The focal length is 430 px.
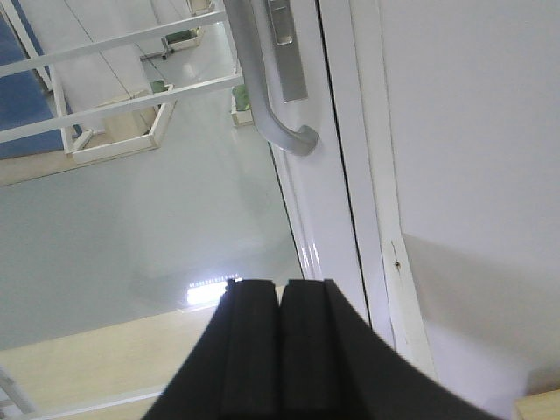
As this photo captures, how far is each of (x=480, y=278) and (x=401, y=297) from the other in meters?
0.156

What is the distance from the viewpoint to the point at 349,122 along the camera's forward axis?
52.5cm

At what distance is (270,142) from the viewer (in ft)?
1.514

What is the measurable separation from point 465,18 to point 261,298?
467 mm

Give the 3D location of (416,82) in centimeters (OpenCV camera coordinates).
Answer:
(15.4, -13.0, 50.2)

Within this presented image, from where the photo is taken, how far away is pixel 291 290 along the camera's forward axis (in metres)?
0.104

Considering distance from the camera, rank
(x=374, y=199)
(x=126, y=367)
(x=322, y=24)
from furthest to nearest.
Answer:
(x=126, y=367) > (x=374, y=199) > (x=322, y=24)

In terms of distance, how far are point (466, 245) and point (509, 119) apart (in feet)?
0.632

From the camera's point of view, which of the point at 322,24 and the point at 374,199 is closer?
the point at 322,24

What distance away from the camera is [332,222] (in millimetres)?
589

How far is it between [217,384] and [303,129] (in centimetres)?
44.3

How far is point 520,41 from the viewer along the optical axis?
0.479 m

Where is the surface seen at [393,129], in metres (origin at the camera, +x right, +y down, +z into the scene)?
(0.136, -0.082, 0.537)

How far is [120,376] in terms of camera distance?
3.629ft

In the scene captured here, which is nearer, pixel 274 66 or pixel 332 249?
pixel 274 66

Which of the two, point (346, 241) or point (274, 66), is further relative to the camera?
point (346, 241)

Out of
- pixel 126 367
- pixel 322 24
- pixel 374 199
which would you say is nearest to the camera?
pixel 322 24

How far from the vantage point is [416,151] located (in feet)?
1.803

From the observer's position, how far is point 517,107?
0.519 metres

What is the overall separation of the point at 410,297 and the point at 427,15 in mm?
355

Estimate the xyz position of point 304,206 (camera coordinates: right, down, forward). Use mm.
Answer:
(28, 15, 570)

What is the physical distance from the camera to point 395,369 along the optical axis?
77mm
